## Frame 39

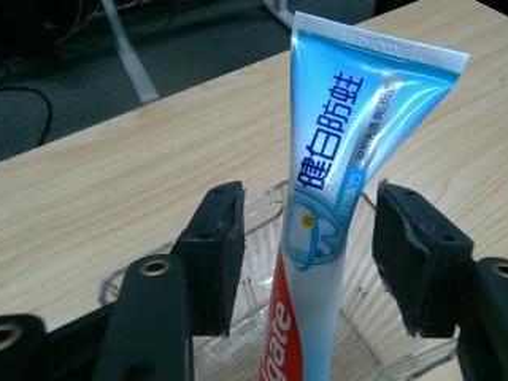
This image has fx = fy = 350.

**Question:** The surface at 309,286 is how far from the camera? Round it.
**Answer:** 12cm.

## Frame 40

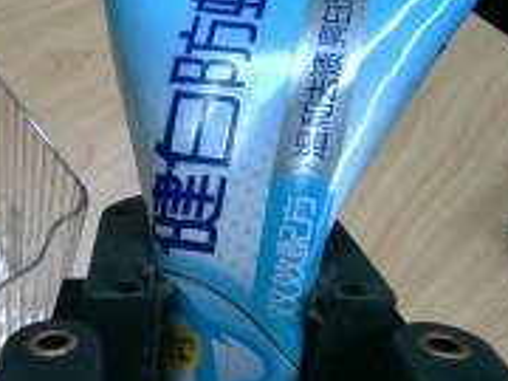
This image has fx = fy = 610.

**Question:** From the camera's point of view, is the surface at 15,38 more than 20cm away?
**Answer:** Yep.

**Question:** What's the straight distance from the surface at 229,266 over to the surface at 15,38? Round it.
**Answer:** 34cm.

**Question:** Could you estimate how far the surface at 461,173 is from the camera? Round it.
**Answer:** 41cm.

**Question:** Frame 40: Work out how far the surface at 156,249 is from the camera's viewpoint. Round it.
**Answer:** 8cm.

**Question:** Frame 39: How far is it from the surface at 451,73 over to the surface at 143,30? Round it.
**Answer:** 174cm.

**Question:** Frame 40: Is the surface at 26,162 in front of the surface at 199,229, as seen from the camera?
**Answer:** Nope.

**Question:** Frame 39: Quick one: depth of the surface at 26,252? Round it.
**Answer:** 27cm.

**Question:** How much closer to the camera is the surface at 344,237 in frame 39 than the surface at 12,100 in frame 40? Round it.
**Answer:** 10cm.

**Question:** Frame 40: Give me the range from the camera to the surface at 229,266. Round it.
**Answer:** 8cm.

